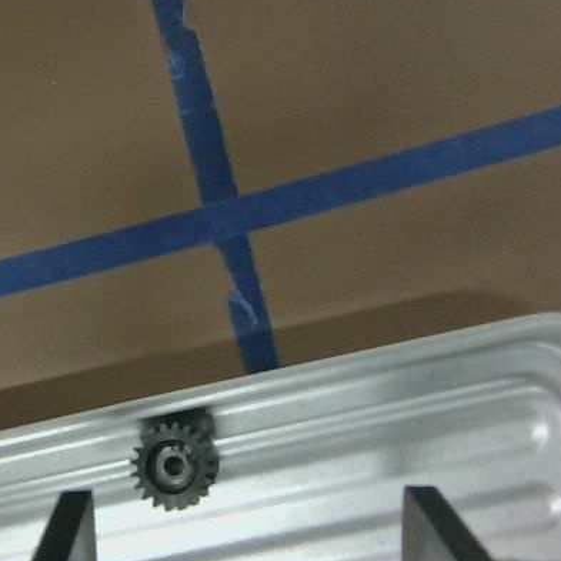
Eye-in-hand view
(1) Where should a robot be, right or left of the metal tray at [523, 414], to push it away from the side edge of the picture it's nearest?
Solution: right
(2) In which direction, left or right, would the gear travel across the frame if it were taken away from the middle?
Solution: left
